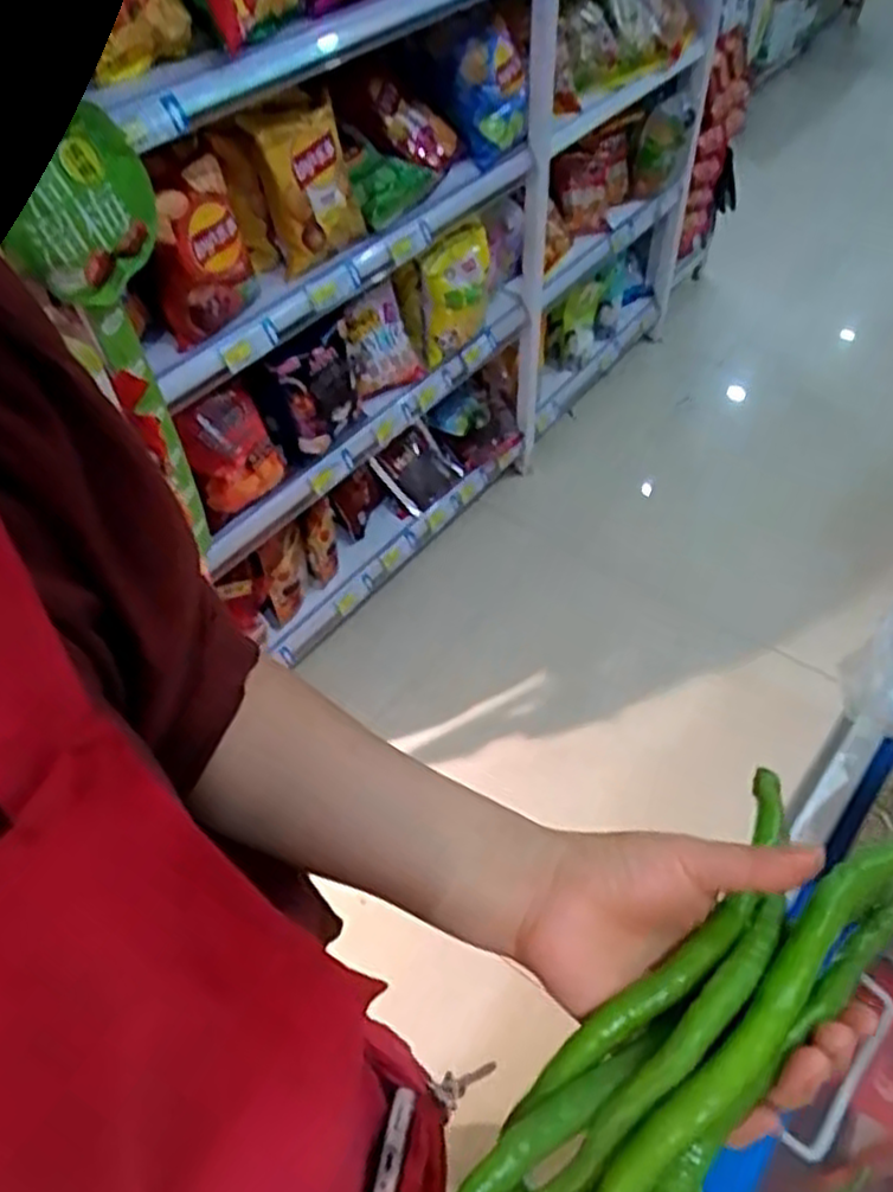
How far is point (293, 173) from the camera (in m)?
1.165
